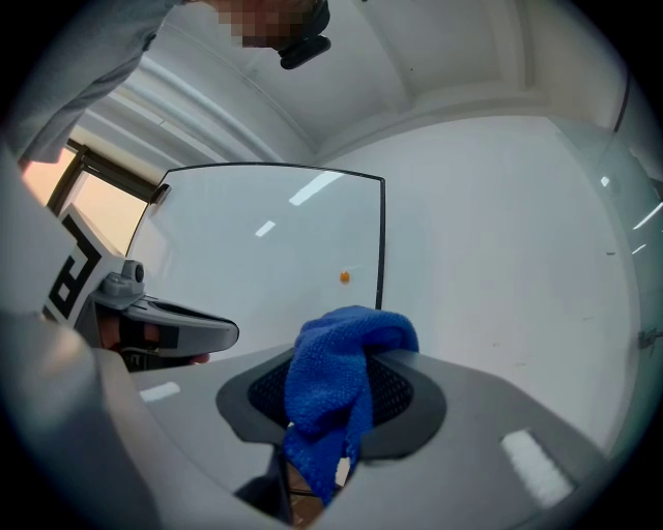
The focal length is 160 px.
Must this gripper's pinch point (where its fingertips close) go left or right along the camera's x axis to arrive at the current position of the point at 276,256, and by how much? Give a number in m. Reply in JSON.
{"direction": "left", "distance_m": 0.172}

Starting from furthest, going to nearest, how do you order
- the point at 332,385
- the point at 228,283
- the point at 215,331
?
the point at 228,283 → the point at 215,331 → the point at 332,385

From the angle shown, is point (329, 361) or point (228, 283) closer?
point (329, 361)

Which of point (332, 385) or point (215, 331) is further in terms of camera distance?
point (215, 331)

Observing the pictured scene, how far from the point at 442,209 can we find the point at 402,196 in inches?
9.99

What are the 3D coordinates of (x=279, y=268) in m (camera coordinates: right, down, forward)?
(-0.164, 0.015, 0.483)

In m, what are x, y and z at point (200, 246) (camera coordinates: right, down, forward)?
(-0.486, -0.063, 0.483)

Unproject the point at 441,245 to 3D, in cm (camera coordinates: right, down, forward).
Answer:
(50.8, -8.3, 63.0)

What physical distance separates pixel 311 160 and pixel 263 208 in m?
1.836

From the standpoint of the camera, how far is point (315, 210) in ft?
1.811

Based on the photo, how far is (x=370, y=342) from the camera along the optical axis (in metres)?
0.085

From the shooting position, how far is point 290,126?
5.208 ft

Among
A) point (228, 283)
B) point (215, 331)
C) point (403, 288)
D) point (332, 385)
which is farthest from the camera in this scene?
point (403, 288)

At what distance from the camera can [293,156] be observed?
1.720 metres

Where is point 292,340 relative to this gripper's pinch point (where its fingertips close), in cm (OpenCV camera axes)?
(-10.5, 17.0, 31.8)

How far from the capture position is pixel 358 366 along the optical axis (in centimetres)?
7.9

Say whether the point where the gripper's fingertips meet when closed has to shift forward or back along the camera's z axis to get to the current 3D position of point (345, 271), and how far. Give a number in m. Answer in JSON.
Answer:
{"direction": "forward", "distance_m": 0.389}

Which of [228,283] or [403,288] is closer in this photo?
[228,283]

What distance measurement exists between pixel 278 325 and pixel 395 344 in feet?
1.373

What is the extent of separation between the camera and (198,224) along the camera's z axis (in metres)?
0.509

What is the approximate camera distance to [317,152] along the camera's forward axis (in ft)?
6.182

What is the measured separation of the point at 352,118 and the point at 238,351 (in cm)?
243.6

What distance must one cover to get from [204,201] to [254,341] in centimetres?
60.4

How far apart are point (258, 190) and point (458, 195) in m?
0.953

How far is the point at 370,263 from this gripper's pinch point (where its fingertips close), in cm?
42.9

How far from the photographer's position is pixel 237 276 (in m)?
0.465

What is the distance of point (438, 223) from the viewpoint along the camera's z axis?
669 mm
